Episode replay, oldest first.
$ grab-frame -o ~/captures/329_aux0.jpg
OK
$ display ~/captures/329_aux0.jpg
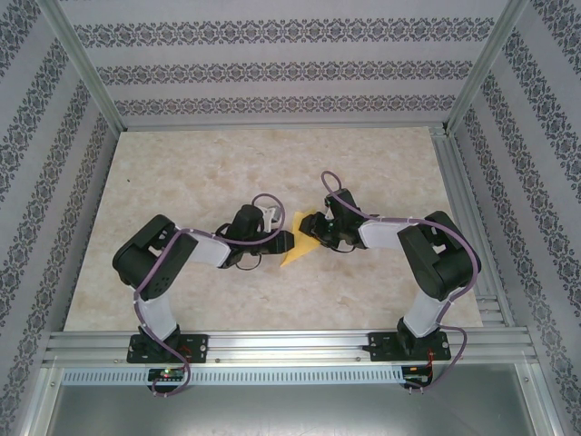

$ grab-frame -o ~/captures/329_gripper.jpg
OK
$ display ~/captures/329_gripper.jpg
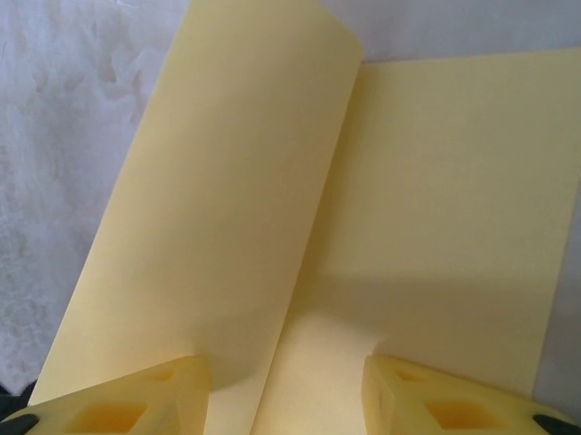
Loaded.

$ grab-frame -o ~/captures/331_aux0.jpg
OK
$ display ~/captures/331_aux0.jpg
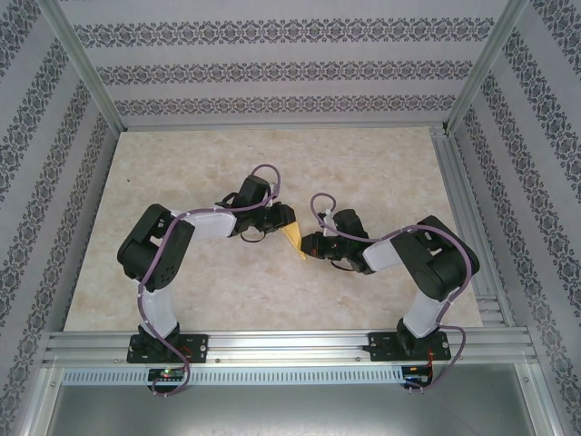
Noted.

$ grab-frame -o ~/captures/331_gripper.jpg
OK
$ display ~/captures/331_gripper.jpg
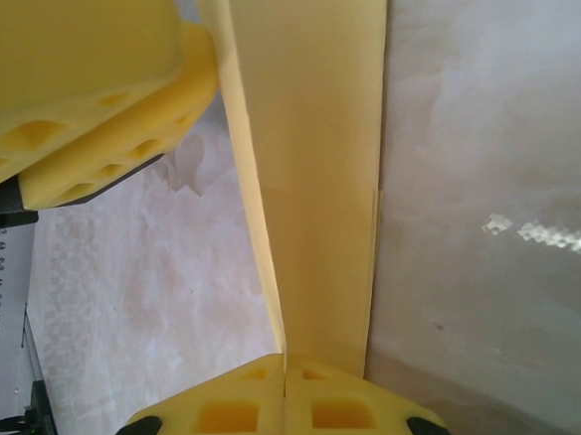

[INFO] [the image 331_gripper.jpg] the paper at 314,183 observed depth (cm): 9.0
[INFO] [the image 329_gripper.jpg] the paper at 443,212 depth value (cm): 7.5
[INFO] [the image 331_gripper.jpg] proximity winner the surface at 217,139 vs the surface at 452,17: surface at 452,17
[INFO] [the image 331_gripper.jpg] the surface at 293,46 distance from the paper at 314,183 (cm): 3.0
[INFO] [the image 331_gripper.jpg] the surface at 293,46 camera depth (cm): 8.6
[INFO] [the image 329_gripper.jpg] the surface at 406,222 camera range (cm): 8.0
